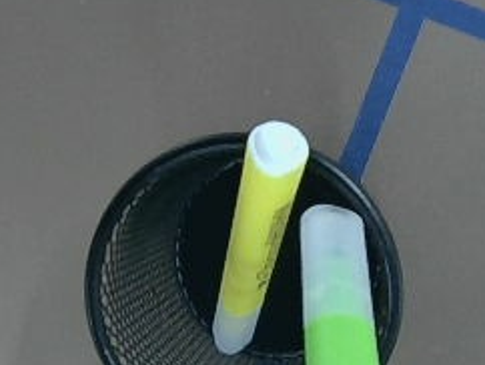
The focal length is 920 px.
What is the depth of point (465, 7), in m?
0.34
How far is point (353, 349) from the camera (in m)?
0.19
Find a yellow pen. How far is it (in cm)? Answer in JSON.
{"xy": [277, 149], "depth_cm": 21.6}
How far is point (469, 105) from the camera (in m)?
0.34
